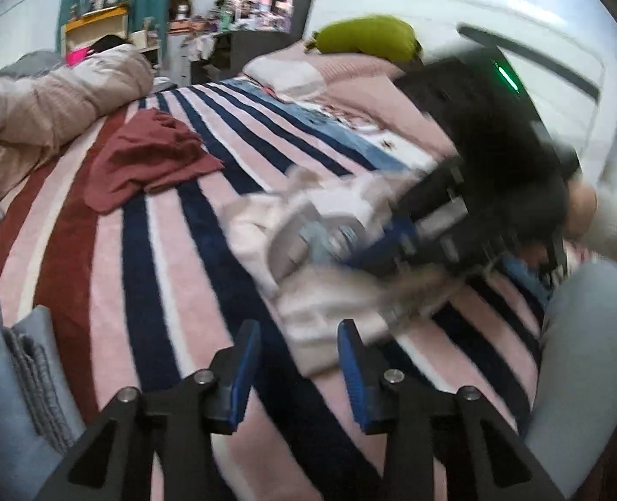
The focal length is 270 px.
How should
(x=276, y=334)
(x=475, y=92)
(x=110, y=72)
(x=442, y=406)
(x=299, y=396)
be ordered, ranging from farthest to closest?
1. (x=110, y=72)
2. (x=276, y=334)
3. (x=299, y=396)
4. (x=475, y=92)
5. (x=442, y=406)

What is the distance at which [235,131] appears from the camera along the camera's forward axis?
0.466m

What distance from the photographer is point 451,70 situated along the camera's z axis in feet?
0.307

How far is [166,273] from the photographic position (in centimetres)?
19.3

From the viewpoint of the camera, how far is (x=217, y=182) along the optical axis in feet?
1.025

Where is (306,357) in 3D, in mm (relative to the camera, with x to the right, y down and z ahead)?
(-1, 67, 155)

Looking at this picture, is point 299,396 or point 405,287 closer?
point 299,396

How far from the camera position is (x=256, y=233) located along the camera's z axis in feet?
0.656

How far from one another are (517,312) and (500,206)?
0.169m

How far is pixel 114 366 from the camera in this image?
126mm

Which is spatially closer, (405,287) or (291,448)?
(291,448)

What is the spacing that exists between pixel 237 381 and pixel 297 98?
782 mm

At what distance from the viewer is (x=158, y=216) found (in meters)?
0.249

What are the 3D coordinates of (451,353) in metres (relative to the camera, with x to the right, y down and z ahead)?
(0.108, 0.076, 0.166)

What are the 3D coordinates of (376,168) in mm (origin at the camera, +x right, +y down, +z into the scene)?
(108, -129, 393)

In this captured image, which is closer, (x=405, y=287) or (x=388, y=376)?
(x=388, y=376)

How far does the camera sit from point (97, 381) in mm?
114

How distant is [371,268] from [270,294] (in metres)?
0.074

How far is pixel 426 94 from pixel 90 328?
278mm

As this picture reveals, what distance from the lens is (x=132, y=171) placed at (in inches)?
11.01

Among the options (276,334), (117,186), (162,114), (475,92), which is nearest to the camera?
(475,92)

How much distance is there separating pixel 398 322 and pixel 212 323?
133 millimetres

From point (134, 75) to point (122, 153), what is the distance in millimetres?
712
